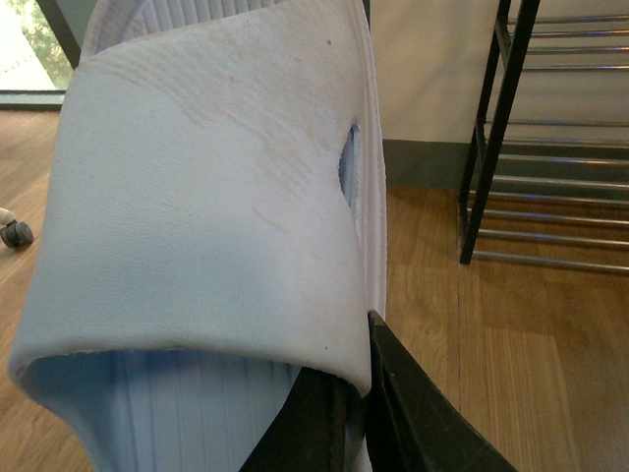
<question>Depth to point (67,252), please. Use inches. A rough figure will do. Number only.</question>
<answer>3</answer>
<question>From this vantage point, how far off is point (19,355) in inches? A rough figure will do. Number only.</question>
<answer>3</answer>
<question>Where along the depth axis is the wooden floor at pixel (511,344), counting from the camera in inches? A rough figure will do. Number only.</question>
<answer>23</answer>
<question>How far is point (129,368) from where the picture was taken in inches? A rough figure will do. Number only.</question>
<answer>4</answer>
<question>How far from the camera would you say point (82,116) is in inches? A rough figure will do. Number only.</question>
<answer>3</answer>
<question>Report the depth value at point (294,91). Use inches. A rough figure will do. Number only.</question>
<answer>3</answer>
